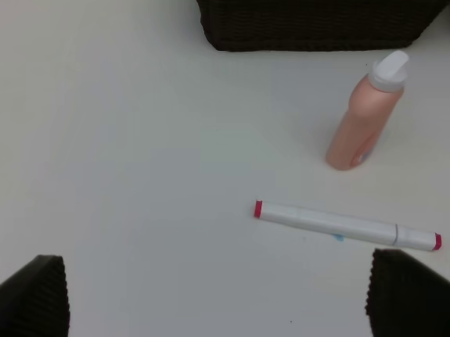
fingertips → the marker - 31 centimeters.
